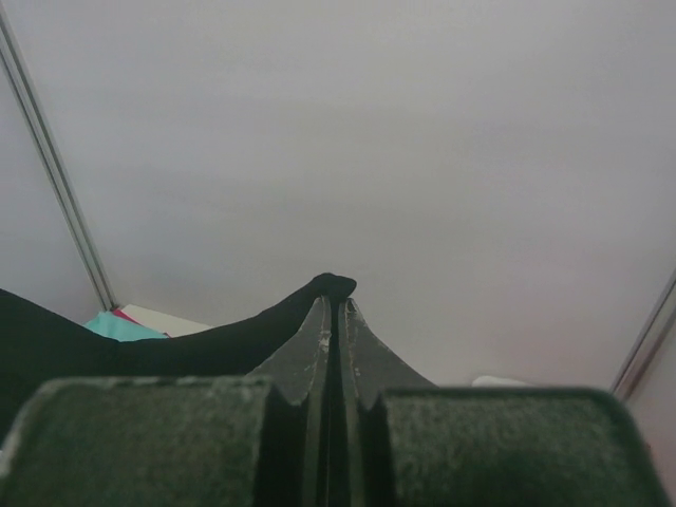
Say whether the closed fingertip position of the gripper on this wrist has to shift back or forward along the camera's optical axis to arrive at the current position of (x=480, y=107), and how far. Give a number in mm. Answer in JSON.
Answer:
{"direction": "forward", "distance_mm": 426}

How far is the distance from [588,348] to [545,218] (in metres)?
0.268

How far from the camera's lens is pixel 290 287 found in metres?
0.881

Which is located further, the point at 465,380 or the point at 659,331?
the point at 465,380

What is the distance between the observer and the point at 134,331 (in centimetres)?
95.7

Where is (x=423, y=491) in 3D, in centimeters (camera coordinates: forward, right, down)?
(2.9, 0.6, 1.7)

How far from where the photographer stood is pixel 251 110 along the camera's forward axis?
69.2cm

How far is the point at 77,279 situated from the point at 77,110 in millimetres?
431

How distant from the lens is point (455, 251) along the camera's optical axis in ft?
2.314

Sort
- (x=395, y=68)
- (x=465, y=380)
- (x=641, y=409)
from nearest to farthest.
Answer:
(x=395, y=68) → (x=641, y=409) → (x=465, y=380)

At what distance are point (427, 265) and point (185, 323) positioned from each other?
65.2 centimetres

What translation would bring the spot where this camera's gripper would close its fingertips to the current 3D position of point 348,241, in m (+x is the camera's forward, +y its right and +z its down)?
(0.619, 0.018, -0.051)

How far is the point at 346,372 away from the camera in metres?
0.084

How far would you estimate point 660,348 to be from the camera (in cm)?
64.7

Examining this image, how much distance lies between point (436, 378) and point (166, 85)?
2.553 ft

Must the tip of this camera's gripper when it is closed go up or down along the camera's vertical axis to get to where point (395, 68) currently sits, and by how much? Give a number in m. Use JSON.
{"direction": "up", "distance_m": 0.290}

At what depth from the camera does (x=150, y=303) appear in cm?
108.2

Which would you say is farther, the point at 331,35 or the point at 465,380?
the point at 465,380

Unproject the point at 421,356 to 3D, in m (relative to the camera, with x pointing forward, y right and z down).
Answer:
(0.860, 0.173, 0.203)

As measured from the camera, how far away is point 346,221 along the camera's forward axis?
29.35 inches

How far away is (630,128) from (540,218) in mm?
161

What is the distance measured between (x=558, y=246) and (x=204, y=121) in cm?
63.4

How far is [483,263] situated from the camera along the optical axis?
701 millimetres

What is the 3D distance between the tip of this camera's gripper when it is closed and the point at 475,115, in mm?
524

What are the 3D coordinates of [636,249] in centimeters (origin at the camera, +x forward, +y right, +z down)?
(60.6, 44.1, -1.4)

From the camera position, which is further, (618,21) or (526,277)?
(526,277)

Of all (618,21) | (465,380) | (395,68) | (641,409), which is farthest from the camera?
(465,380)
